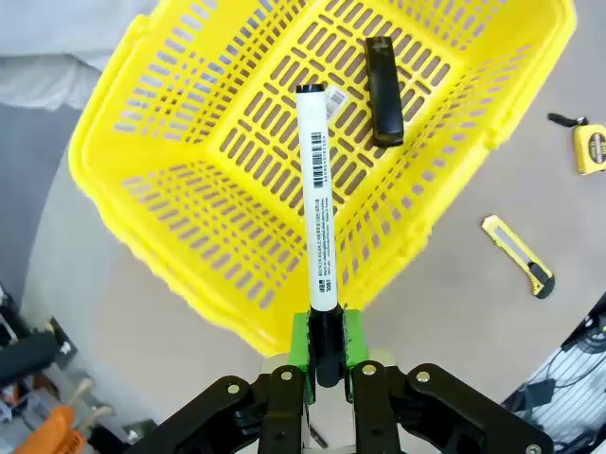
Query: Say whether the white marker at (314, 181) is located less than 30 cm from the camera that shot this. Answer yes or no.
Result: Yes
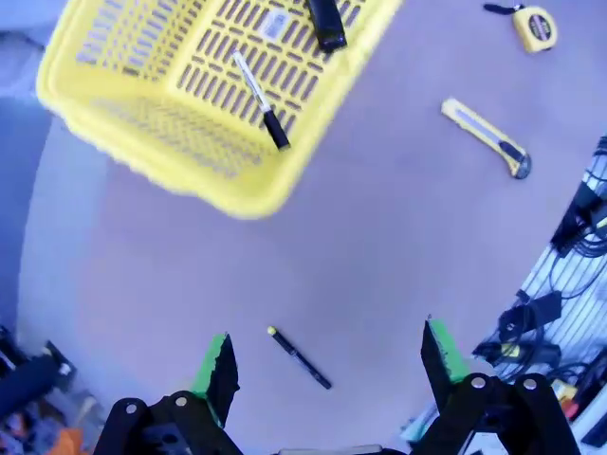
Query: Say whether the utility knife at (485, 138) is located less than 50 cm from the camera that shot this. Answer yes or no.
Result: Yes
